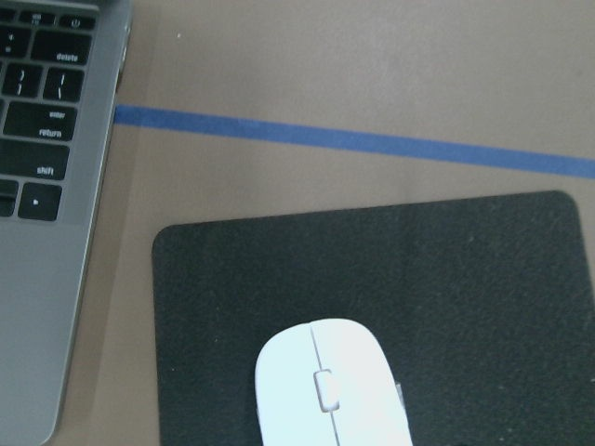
distance from camera to pixel 437,30 - 23 centimeters
line length pixel 75,19 to pixel 371,92 - 15 centimeters
lens-to-pixel 128,192 distance - 20 centimeters
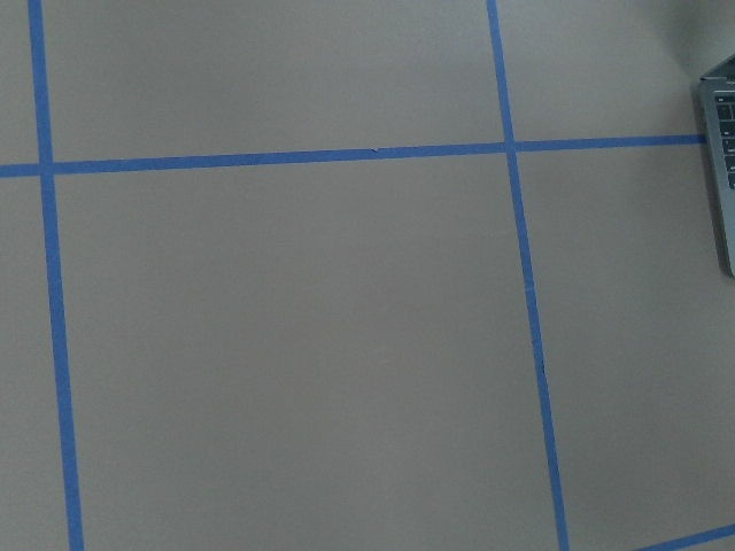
distance from camera to pixel 330,45 - 48 centimeters
line length pixel 330,45 to pixel 550,486 - 45 centimeters
lens-to-pixel 462,254 distance - 49 centimeters
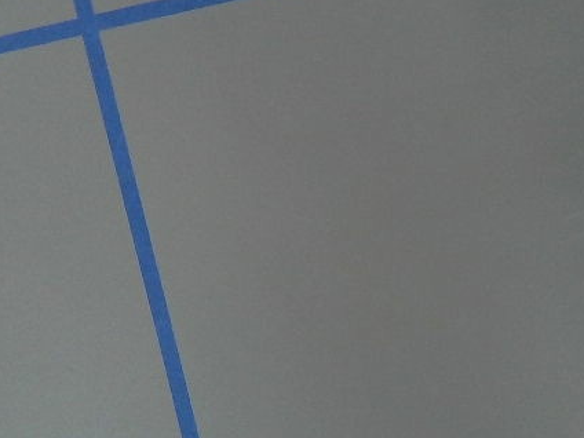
distance from camera to pixel 441,262 - 38 centimeters
line length pixel 389,46 to pixel 496,103 - 7 centimeters
lens-to-pixel 152,51 distance - 37 centimeters
